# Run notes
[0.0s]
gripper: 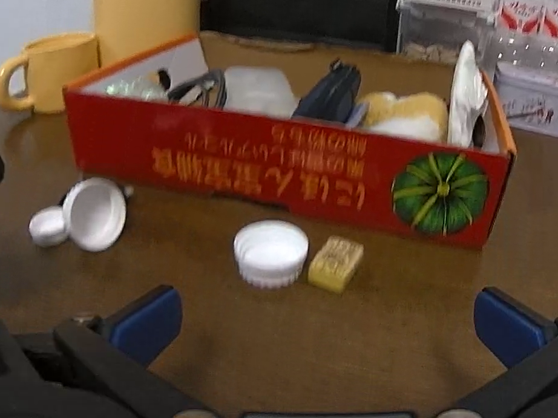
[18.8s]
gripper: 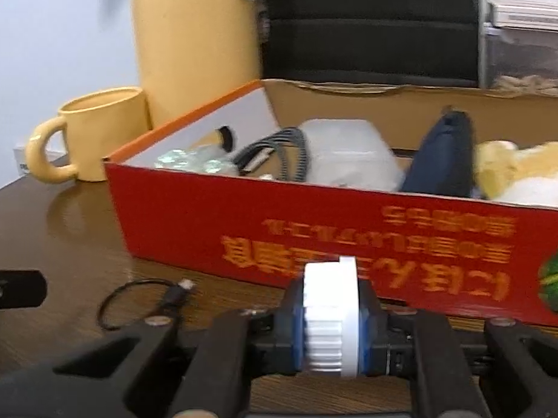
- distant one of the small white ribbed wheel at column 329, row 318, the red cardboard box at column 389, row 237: The red cardboard box
